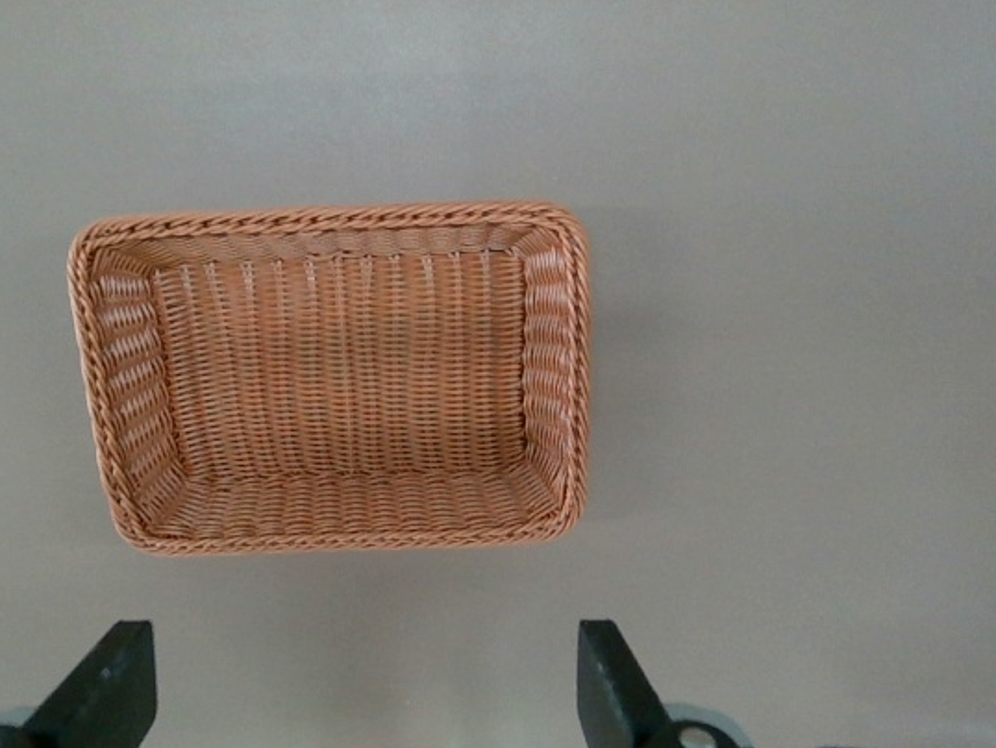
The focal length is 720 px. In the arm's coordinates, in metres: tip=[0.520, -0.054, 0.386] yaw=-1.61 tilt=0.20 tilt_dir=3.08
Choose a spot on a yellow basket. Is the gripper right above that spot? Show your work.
Yellow basket: at (323, 376)
Spot straight below the gripper: (400, 301)
Error right in the image ~ -0.061 m
Error up in the image ~ -0.057 m
Image right, in the arm's axes = (cos(yaw), sin(yaw)) = (cos(-1.61), sin(-1.61)) = (-0.039, -0.999)
Image up, in the arm's axes = (-sin(yaw), cos(yaw)) = (0.999, -0.039)
Move = error right * image right + error up * image up = -0.061 * (-0.039, -0.999) + (-0.057) * (0.999, -0.039) = (-0.055, 0.063) m
Target = tip + move = (0.520, -0.054) + (-0.055, 0.063) = (0.465, 0.009) m
Distance to move = sqrt((-0.055)**2 + 0.063**2) = 0.084 m
Lined up (within 0.02 m)? 0.084 >= 0.02, so no
